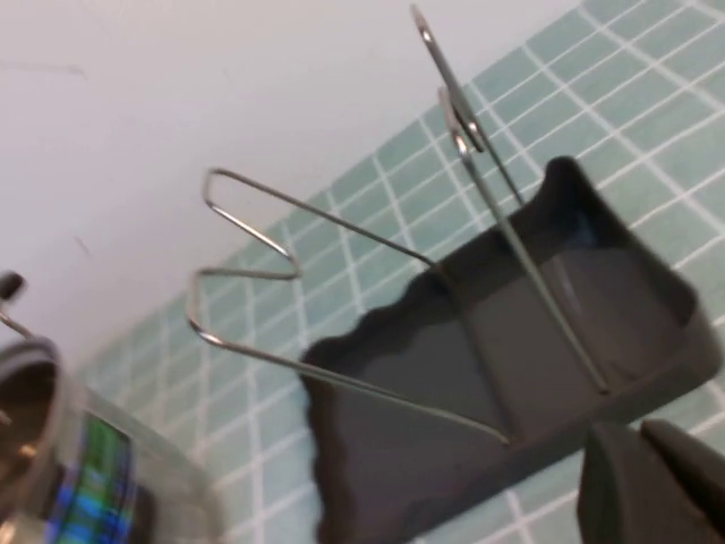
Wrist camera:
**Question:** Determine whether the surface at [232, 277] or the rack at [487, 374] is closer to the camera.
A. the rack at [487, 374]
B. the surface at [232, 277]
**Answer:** A

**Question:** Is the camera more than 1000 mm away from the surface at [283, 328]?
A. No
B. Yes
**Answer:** A

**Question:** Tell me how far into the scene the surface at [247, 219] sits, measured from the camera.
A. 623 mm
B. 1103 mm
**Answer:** A

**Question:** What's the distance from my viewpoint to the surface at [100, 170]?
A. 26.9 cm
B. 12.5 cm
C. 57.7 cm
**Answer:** C

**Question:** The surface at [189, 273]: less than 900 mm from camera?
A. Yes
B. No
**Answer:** A

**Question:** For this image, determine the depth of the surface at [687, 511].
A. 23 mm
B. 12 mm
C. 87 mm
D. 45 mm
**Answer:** C

